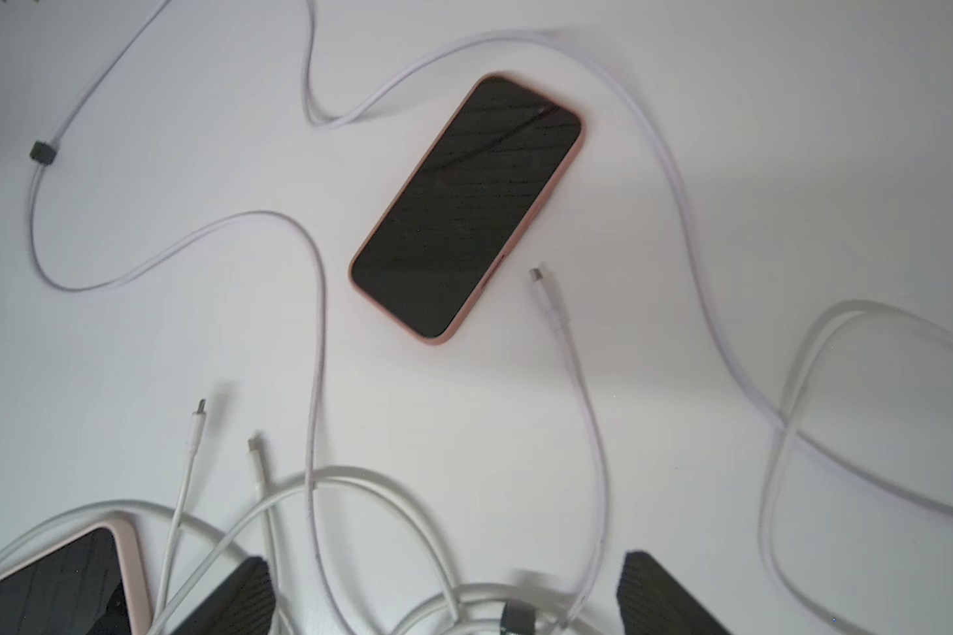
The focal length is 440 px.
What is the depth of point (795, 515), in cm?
19.7
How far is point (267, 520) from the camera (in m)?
0.250
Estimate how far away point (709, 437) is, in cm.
21.2
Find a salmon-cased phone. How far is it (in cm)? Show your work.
Location: (467, 206)
Opposite edges: (389, 315), (544, 94)
Apparent span = √((544 - 389)² + (315 - 94)²) = 270 px
Physical span ≈ 15.6 cm
Depth = focal length · physical span / apparent span = 440 · 15.6 / 270 = 25.4 cm
